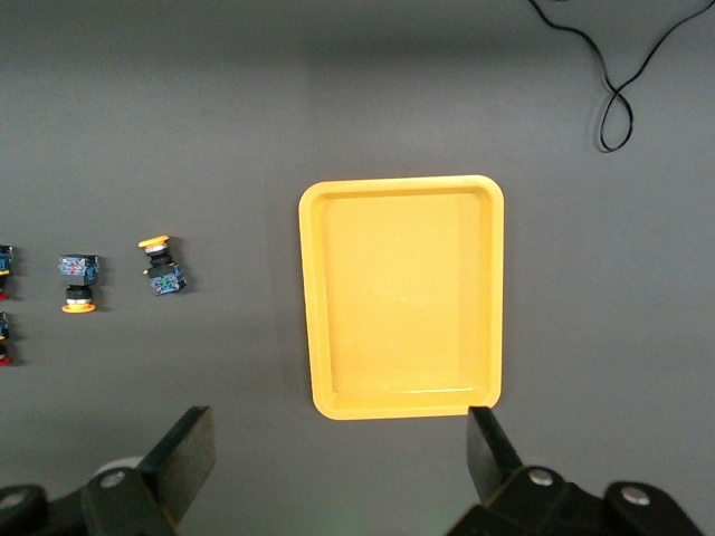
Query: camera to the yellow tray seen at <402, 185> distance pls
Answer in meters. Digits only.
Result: 0.556
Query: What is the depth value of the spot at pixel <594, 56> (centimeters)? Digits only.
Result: 55.0
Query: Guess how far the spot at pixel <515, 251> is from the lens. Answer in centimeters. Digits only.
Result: 59.7
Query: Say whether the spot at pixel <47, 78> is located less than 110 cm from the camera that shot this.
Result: yes
